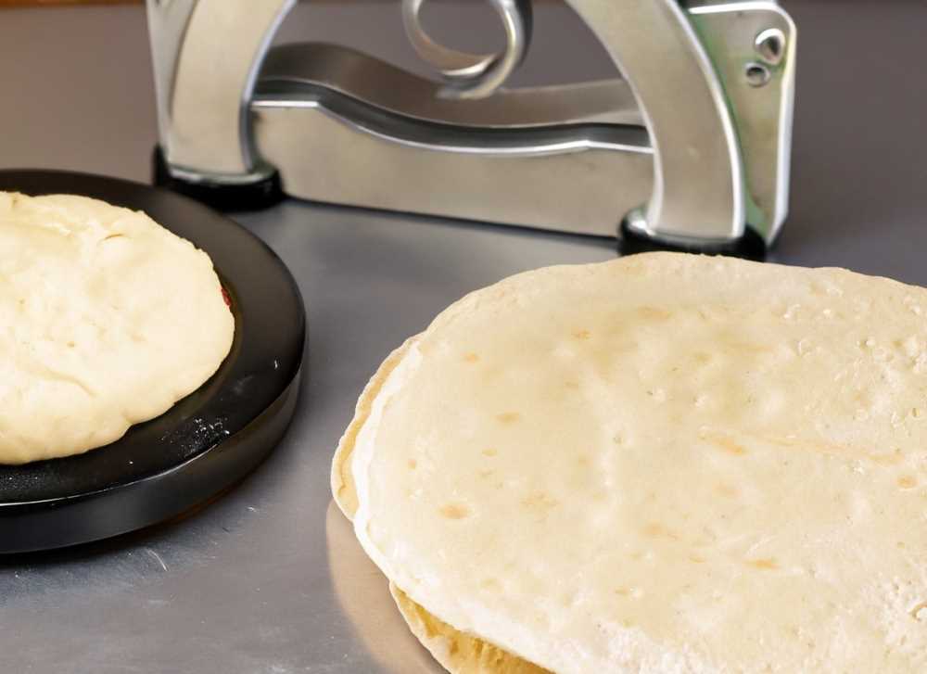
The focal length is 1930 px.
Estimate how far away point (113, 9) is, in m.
0.84
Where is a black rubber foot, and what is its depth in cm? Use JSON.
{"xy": [730, 249], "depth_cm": 65.4}
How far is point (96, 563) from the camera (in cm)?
54.5
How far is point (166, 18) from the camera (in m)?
0.67
